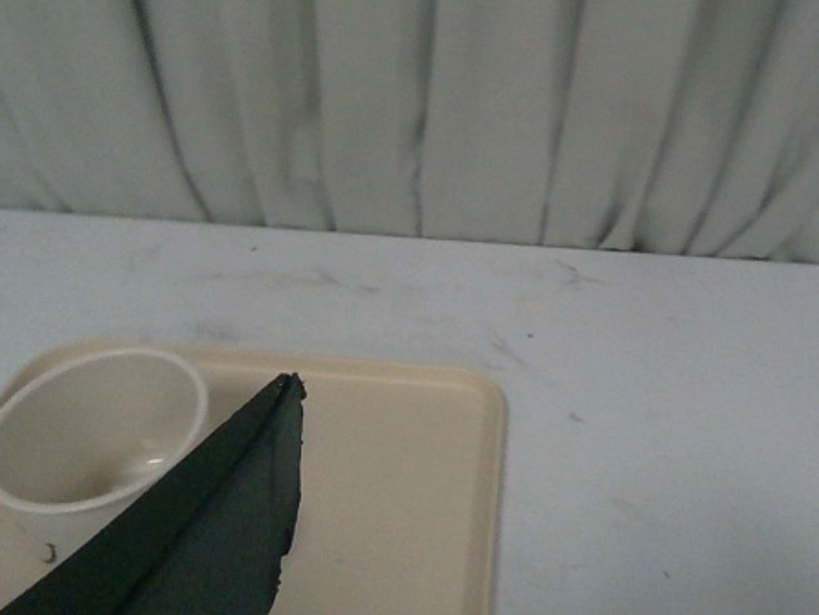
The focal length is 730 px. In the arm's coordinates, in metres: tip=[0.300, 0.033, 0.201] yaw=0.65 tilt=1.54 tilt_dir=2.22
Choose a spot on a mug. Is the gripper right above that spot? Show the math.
Mug: at (90, 436)
Where the gripper would land: below the picture
Error right in the picture ≈ -0.222 m
Error up in the picture ≈ 0.191 m
Picture right, in the arm's axes = (cos(yaw), sin(yaw)) = (cos(0.65), sin(0.65)) = (0.796, 0.605)
Picture up, in the arm's axes = (-sin(yaw), cos(yaw)) = (-0.605, 0.796)
Move = error right × picture right + error up × picture up = -0.222 × (0.796, 0.605) + 0.191 × (-0.605, 0.796) = (-0.292, 0.018) m
Goal = tip + move = (0.300, 0.033) + (-0.292, 0.018) = (0.008, 0.051) m
Length of the move = √((-0.292)² + 0.018²) = 0.293 m
Lined up (within 0.02 m)? 0.293 ≥ 0.02, so no
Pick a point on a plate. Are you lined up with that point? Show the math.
Plate: at (421, 483)
Where the gripper would land: below the picture
Error right in the picture ≈ -0.046 m
Error up in the picture ≈ 0.199 m
Picture right, in the arm's axes = (cos(yaw), sin(yaw)) = (cos(0.65), sin(0.65)) = (0.796, 0.605)
Picture up, in the arm's axes = (-sin(yaw), cos(yaw)) = (-0.605, 0.796)
Move = error right × picture right + error up × picture up = -0.046 × (0.796, 0.605) + 0.199 × (-0.605, 0.796) = (-0.157, 0.131) m
Goal = tip + move = (0.300, 0.033) + (-0.157, 0.131) = (0.143, 0.164) m
Length of the move = √((-0.157)² + 0.131²) = 0.204 m
Lined up (within 0.02 m)? 0.204 ≥ 0.02, so no
